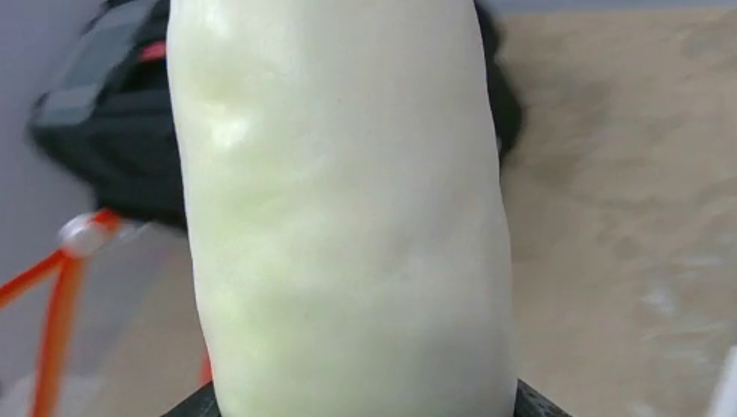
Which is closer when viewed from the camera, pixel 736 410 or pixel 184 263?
pixel 736 410

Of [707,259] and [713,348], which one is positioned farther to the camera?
[707,259]

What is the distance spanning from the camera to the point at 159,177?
529mm

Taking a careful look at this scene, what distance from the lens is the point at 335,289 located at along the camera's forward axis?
0.305ft

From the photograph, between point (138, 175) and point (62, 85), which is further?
point (62, 85)

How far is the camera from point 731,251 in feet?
1.283

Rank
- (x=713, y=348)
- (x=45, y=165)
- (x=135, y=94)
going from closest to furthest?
(x=713, y=348) → (x=135, y=94) → (x=45, y=165)

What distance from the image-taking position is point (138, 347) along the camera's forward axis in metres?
0.699

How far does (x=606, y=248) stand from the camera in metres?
0.441

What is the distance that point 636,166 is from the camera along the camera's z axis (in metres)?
0.460

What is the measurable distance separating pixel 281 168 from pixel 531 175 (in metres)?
0.442

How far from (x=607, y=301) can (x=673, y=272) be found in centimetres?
4.4

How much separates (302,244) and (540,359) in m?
0.370

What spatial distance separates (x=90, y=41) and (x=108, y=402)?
1.208 feet

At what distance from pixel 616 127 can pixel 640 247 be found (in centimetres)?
10.6

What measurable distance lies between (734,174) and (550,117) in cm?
15.5

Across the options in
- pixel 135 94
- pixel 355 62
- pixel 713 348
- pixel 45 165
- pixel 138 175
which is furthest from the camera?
pixel 45 165

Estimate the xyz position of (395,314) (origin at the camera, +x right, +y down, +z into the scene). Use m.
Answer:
(0.004, 0.015, 0.093)

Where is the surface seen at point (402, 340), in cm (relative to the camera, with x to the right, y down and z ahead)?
(0.5, 1.9, 9.4)

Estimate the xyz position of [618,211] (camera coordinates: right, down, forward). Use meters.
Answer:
(0.175, 0.002, 0.450)

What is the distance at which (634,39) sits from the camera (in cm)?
52.2

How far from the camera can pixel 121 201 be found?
0.624 m

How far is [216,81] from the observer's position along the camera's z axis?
3.68 inches
